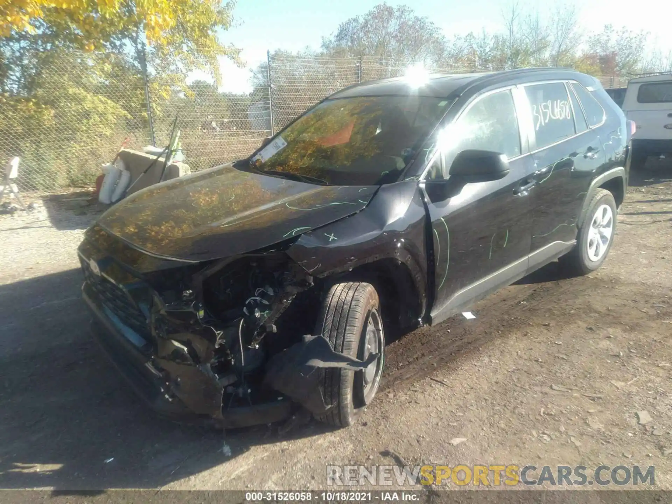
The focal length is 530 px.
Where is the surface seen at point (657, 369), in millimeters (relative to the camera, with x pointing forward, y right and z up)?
(3514, 2131, -777)

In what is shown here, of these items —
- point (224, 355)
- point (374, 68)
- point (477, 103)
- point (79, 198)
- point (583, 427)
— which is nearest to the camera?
point (224, 355)

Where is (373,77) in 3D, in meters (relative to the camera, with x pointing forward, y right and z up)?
(13.34, 0.95, 4.40)

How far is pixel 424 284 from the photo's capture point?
3.19m

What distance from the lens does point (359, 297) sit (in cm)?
286

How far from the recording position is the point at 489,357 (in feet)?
12.2

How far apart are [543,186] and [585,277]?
5.18ft

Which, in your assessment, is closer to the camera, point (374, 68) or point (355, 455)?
point (355, 455)

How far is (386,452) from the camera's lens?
2785 mm

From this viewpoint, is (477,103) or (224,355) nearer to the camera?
(224,355)

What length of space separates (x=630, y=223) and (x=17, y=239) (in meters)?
7.86

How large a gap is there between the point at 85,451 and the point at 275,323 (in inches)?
48.3

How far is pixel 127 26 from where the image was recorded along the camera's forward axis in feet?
32.4

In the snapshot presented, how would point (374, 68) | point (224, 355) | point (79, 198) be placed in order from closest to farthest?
point (224, 355) → point (79, 198) → point (374, 68)

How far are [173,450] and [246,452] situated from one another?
0.39 metres

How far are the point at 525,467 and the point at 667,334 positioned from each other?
6.70ft

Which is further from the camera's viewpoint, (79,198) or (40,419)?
(79,198)

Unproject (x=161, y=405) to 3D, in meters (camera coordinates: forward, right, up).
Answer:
(2.58, -0.85, -0.75)

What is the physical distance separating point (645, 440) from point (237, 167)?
325 centimetres

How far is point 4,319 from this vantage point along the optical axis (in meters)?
4.36

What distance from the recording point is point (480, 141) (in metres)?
3.64

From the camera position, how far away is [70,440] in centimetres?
290

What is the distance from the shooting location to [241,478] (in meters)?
2.63
